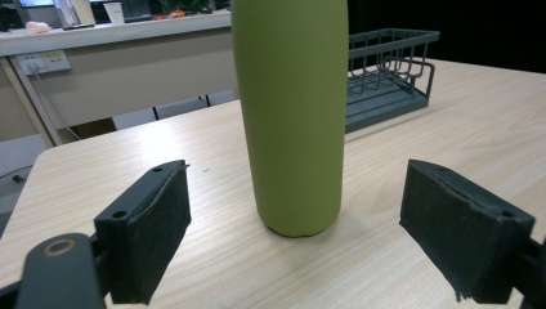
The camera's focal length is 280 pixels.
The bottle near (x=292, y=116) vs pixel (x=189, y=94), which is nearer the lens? bottle near (x=292, y=116)
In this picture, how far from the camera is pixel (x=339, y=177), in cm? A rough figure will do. 21
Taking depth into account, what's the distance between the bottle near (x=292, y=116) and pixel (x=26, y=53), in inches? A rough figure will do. 59
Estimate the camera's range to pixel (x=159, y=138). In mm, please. 417
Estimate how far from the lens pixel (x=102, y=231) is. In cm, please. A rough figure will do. 6
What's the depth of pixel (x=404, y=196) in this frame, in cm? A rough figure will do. 10
